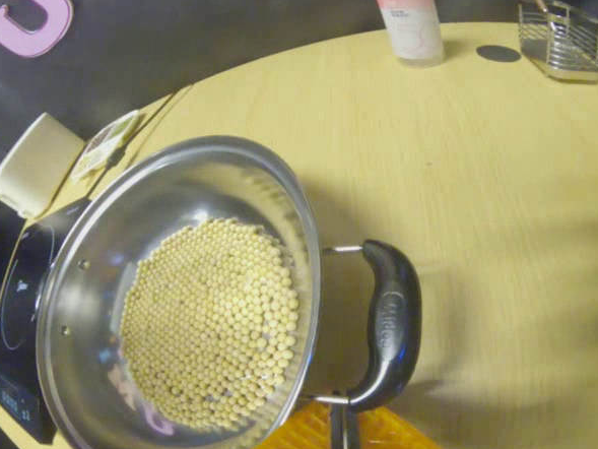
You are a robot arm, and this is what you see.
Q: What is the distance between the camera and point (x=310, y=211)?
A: Somewhere near 6.0 inches.
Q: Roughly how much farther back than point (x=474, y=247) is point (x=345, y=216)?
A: 2.1 inches behind.
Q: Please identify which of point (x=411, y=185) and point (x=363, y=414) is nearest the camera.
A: Point (x=363, y=414) is the nearer one.
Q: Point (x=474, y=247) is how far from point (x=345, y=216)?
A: Looks like 3.8 inches.
